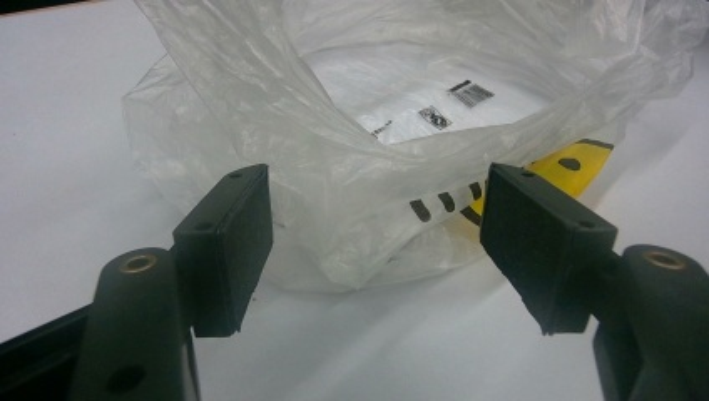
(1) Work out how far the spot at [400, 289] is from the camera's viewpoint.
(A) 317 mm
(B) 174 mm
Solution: B
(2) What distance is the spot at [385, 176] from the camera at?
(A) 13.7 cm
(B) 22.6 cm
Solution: A
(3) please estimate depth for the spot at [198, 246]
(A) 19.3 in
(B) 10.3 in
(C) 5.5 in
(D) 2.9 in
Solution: D
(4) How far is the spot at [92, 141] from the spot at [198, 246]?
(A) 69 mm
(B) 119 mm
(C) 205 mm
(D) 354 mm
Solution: C
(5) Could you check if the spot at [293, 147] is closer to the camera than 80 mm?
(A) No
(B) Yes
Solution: A
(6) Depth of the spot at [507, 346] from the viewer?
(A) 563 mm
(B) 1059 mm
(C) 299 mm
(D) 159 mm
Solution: D
